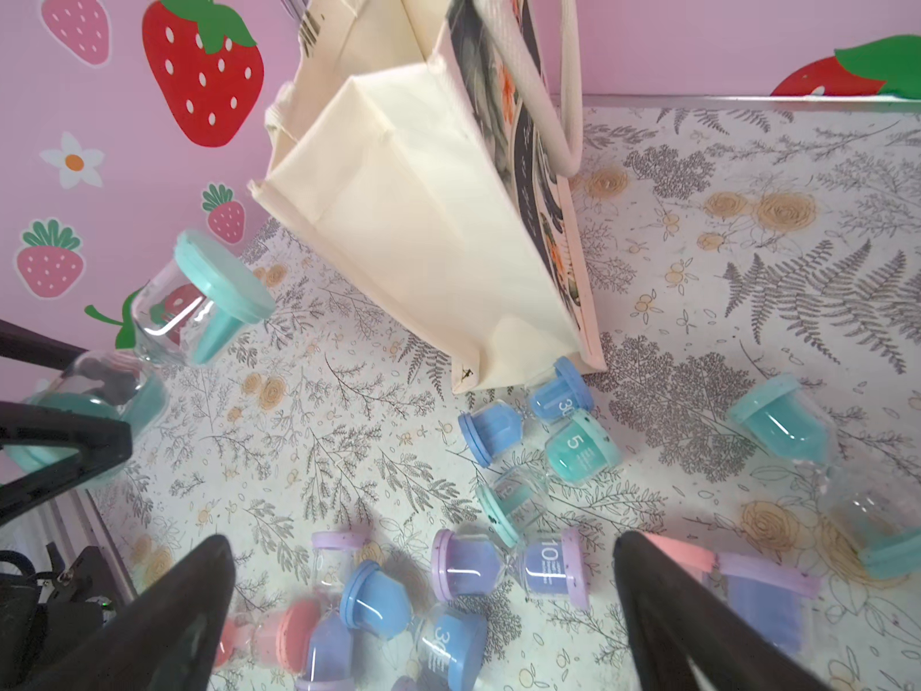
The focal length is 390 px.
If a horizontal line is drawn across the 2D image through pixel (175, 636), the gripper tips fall above it.
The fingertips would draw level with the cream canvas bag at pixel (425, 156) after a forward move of 5.7 inches.
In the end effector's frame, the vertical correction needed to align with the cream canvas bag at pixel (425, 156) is 3.0 inches up.
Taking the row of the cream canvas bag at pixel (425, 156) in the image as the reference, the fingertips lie below it.
